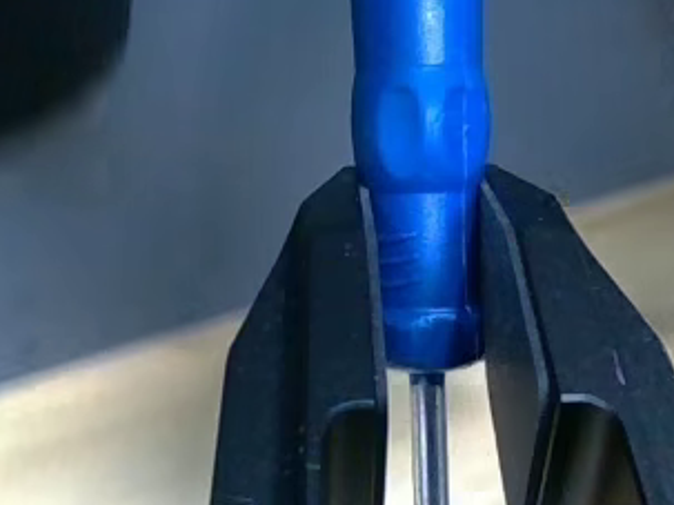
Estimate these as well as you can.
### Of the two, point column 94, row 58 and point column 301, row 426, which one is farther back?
point column 94, row 58

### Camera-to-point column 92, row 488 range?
about 27.7 cm

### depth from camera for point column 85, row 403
about 29.4 cm

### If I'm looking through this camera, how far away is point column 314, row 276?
about 10.0 cm

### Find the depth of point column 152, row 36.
about 22.2 cm

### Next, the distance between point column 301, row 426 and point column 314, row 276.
about 2.1 cm

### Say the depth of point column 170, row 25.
about 22.3 cm

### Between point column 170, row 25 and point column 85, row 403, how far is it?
about 13.3 cm

